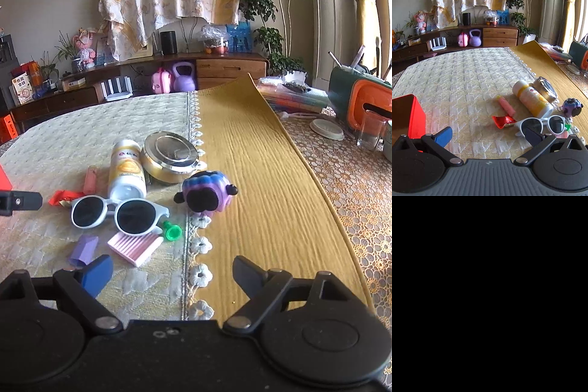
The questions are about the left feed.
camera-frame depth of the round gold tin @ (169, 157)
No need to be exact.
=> It's about 27 cm away.
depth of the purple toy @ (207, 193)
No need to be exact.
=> It's about 21 cm away.
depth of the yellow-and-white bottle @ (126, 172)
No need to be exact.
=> It's about 25 cm away.
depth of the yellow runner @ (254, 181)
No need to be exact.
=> It's about 28 cm away.
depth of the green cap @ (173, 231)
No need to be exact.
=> It's about 23 cm away.
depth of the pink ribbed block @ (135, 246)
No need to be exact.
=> It's about 22 cm away.
